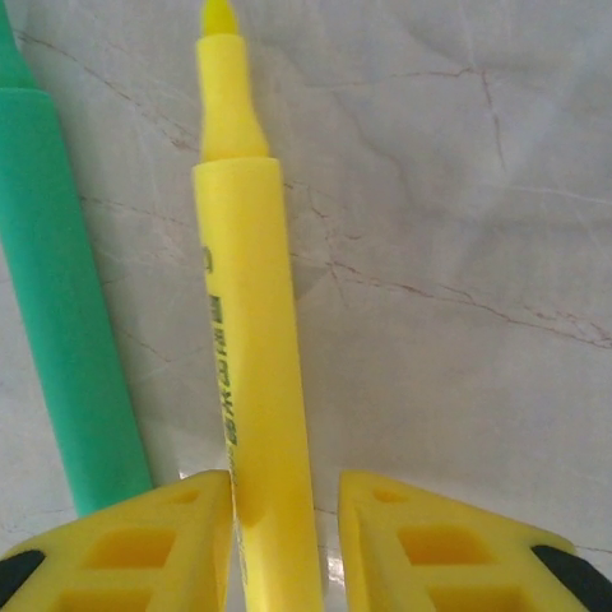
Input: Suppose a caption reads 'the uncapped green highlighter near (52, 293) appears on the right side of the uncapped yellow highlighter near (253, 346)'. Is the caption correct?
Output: No
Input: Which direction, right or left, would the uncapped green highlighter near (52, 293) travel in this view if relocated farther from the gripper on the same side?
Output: Left
